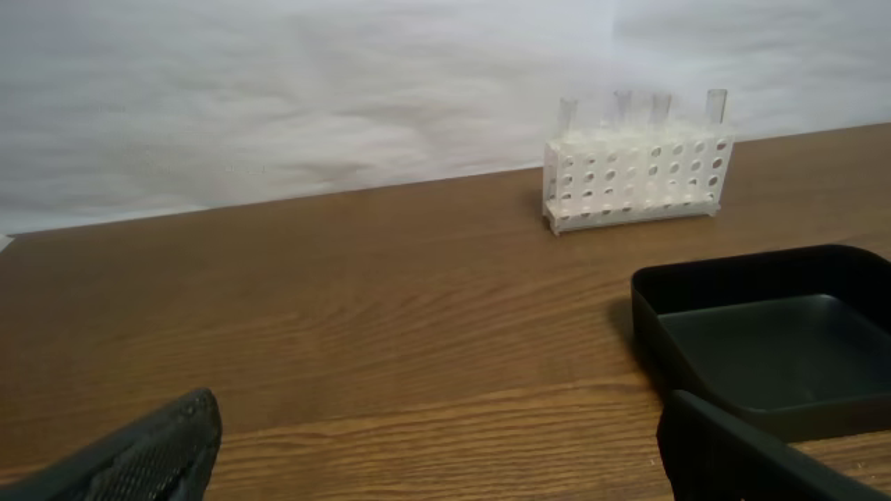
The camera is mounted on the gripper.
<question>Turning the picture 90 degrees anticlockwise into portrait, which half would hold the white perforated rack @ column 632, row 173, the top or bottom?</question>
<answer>Top.</answer>
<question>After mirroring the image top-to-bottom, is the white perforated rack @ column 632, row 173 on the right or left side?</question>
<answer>Right.</answer>
